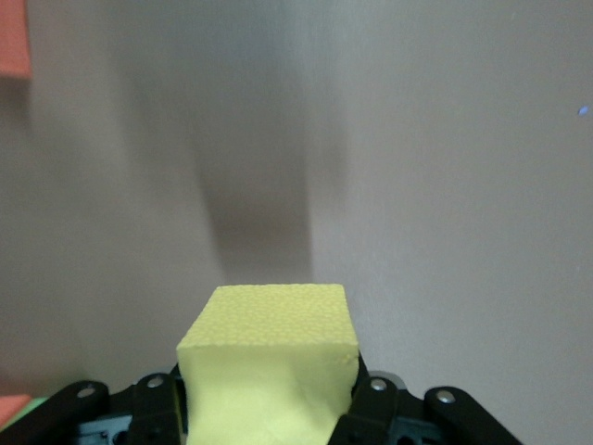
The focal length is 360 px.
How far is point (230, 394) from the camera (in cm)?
11.8
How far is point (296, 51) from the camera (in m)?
0.227
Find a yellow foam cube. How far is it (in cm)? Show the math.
Pixel: (269, 352)
Edge pixels: (179, 364), (358, 364)
Size in the image = 358 - 179 = 179 px
Physical size ~ 5.9 cm
Depth = focal length * physical size / size in the image = 360 * 5.9 / 179 = 11.9 cm
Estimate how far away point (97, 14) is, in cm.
22.6
